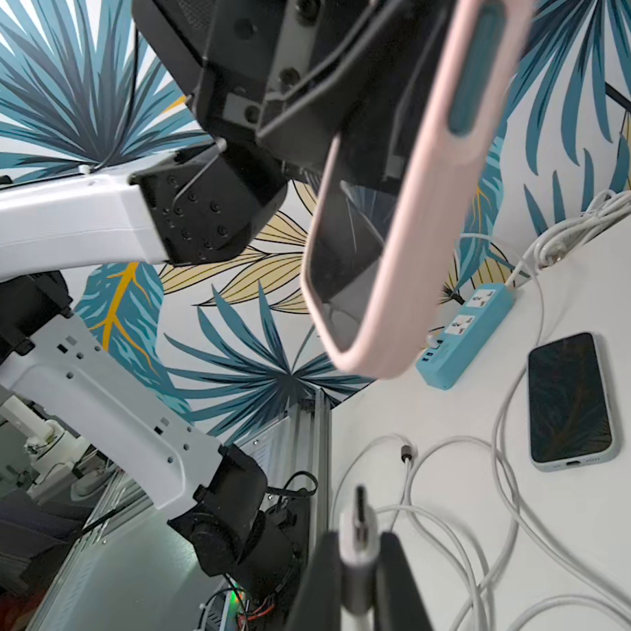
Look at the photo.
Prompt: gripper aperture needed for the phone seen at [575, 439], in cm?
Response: 7.1 cm

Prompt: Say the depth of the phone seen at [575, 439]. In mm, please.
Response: 403 mm

